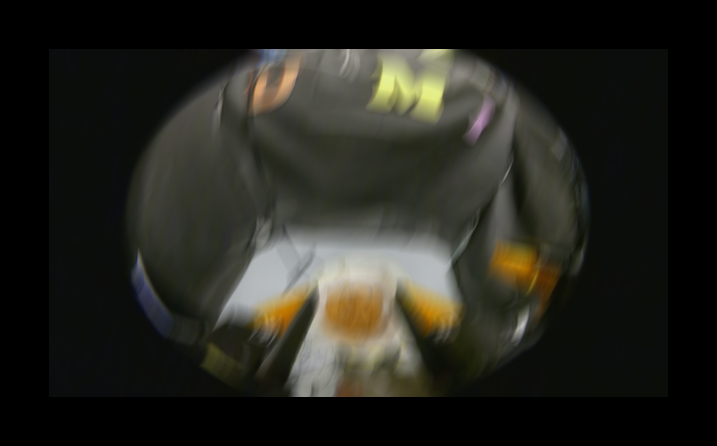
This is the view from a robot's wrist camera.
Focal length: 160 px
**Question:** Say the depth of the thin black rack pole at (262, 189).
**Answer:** 394 mm

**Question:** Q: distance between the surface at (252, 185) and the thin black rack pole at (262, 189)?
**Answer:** 501 mm

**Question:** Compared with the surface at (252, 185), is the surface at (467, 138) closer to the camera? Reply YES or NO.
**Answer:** YES

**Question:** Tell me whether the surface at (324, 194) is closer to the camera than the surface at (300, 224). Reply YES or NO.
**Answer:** YES

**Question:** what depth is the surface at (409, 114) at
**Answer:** 459 mm

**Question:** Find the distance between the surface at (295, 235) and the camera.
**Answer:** 1153 mm

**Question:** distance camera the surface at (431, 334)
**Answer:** 68 mm

